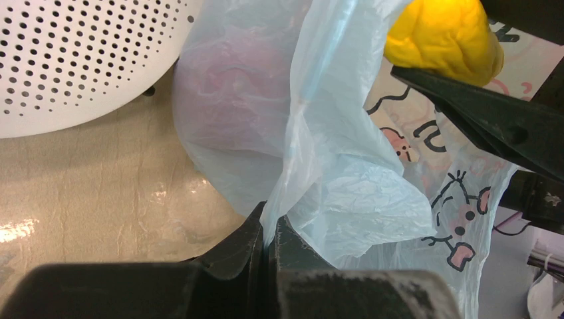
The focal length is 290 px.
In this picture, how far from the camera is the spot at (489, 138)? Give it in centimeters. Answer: 15 cm.
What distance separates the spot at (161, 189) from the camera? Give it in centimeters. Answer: 22 cm.
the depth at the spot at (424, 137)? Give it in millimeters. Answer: 220 mm.
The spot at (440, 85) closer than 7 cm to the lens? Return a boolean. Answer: False
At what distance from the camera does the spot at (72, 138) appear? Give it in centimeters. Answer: 19 cm.
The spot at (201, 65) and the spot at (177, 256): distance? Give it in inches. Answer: 6 in.
